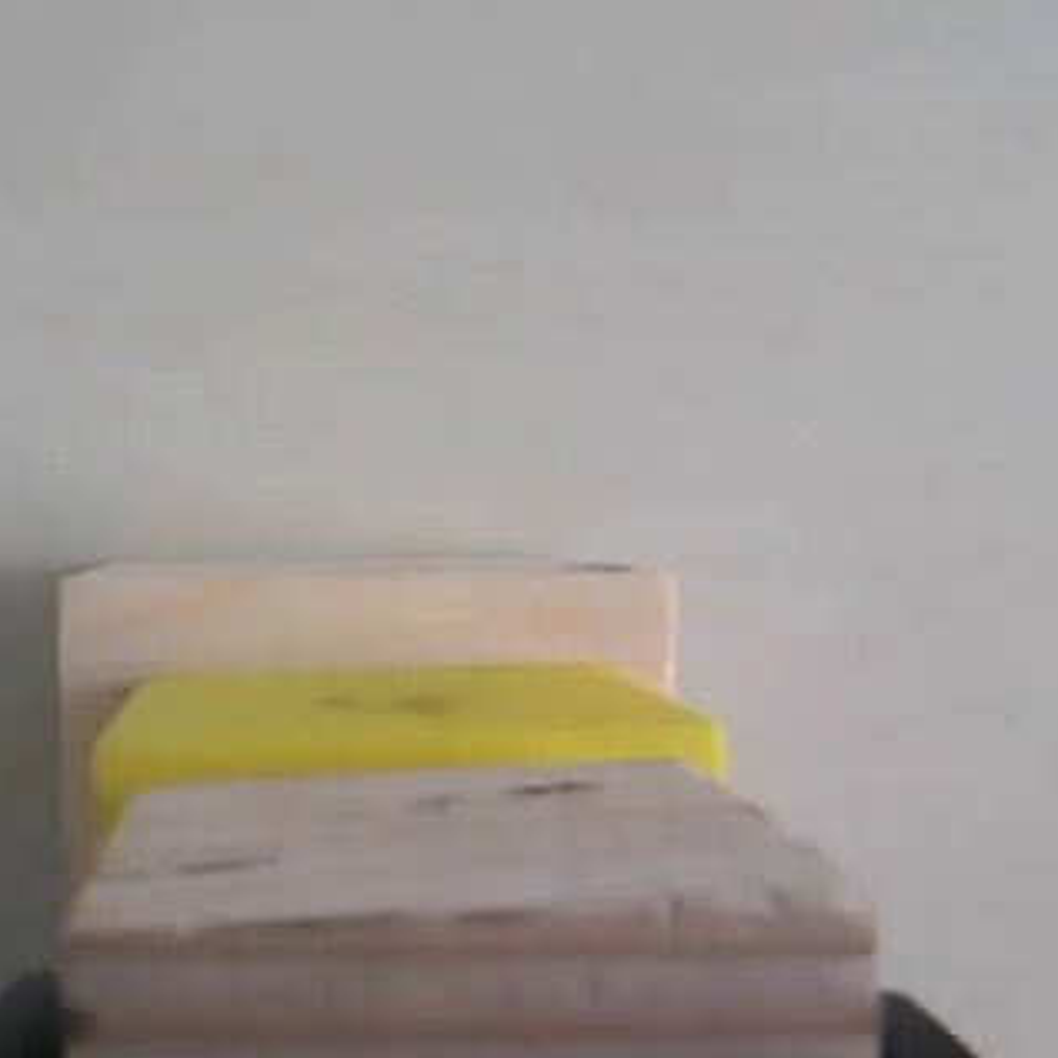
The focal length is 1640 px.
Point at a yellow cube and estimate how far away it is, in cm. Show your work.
Pixel: (275, 722)
Edge pixels: (96, 758), (681, 704)
Size in the image = sqrt((681 - 96)**2 + (758 - 704)**2) = 587 px
Actual size ~ 6.0 cm
Distance = focal length * actual size / size in the image = 1640 * 6.0 / 587 = 16.8 cm
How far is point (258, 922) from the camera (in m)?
0.096
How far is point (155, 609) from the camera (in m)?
0.210
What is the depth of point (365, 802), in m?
0.127
